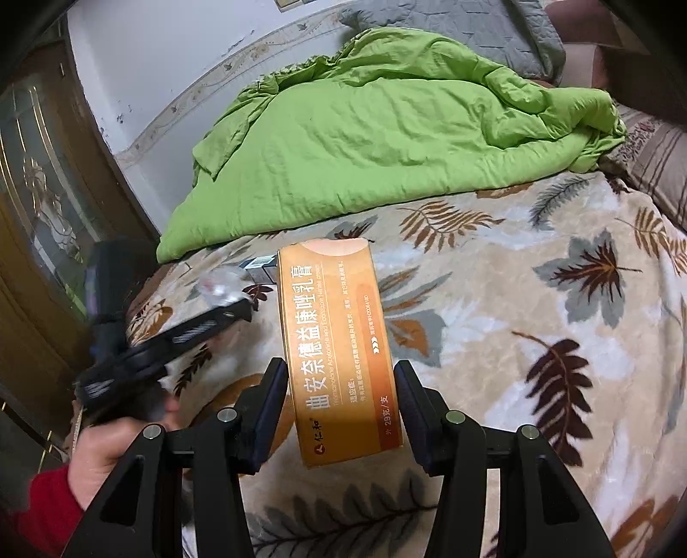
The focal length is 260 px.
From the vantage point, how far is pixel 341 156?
0.493m

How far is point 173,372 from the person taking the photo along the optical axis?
30.2cm

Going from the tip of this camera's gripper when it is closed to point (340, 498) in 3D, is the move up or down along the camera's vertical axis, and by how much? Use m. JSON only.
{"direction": "down", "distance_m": 0.096}

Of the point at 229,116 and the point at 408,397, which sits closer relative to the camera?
the point at 408,397

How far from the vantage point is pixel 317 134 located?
50.0 centimetres

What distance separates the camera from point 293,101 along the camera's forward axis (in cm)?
52.5

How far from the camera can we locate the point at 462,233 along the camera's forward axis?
295 mm

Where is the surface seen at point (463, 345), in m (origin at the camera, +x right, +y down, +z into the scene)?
(0.101, 0.040, 0.196)

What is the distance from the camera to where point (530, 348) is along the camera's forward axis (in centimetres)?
16.5

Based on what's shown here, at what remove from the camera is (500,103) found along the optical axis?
1.214 feet

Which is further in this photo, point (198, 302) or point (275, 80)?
point (275, 80)

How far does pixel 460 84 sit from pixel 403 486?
695 mm

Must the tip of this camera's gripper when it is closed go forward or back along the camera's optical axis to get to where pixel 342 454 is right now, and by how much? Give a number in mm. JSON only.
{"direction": "back", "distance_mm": 33}

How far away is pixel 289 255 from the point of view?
0.125 m

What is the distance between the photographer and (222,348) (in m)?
0.312

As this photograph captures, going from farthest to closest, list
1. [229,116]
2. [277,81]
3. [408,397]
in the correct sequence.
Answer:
[229,116]
[277,81]
[408,397]

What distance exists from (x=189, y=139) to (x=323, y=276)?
3.599 ft

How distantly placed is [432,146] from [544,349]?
17.12 inches

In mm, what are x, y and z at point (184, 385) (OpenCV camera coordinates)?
(-193, 111, 276)

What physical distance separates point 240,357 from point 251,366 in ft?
0.084

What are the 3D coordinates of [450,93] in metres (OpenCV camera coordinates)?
(0.243, -0.443, 0.410)

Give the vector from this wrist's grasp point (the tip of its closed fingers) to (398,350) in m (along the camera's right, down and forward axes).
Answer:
(0.050, 0.010, 0.093)

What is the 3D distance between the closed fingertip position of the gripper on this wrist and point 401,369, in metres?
0.033

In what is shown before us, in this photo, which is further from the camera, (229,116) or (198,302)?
(229,116)

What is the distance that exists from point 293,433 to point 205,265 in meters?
0.479

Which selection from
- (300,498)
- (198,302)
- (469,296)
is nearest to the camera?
(300,498)

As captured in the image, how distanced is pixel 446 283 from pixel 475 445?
0.693ft
